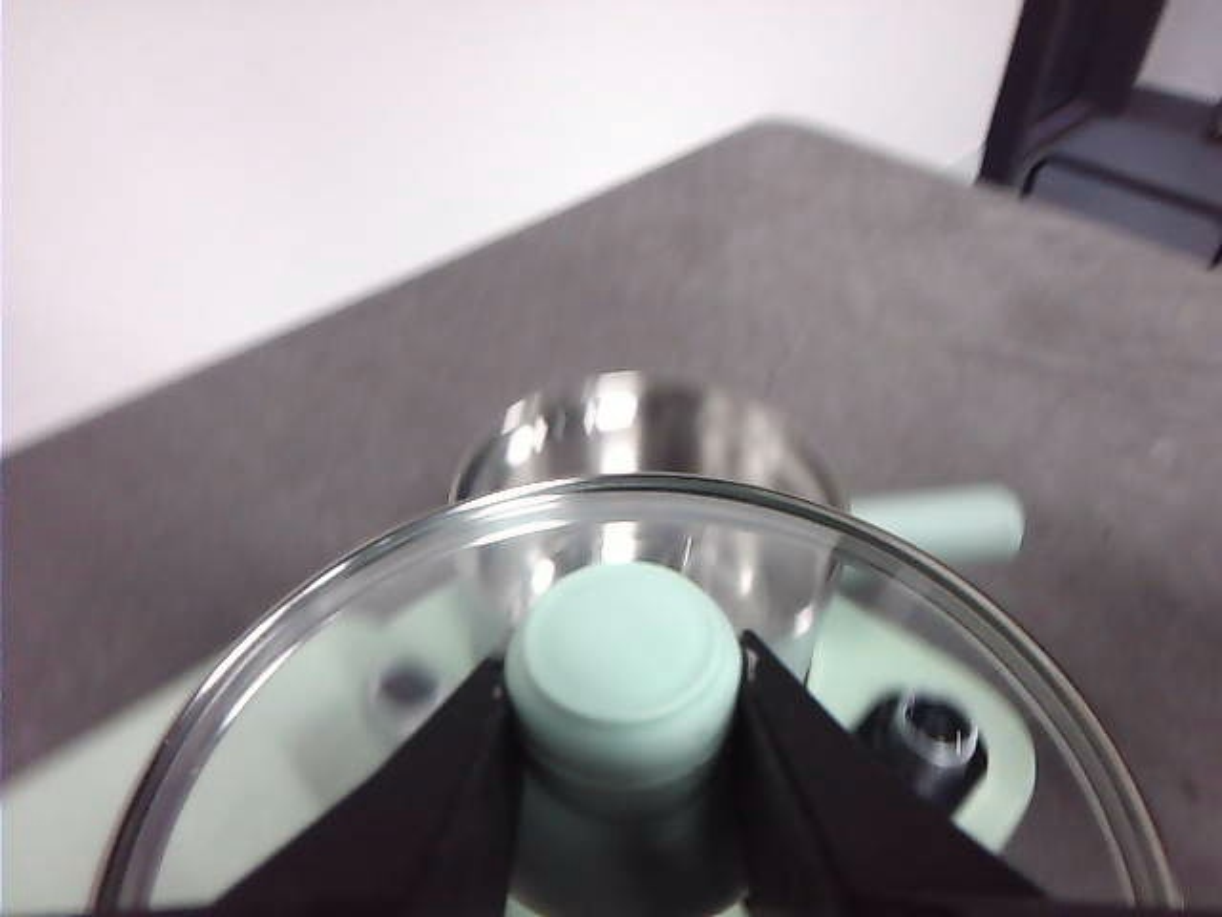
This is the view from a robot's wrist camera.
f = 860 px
After rotating the picture half a turn, is the mint-green knob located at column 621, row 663 on the left or right of the lid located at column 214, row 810?
A: left
B: right
Answer: A
If the robot pushed the lid sideways toward the mint-green knob, would it push to the right or left, as seen by the camera?
A: left
B: right
Answer: B
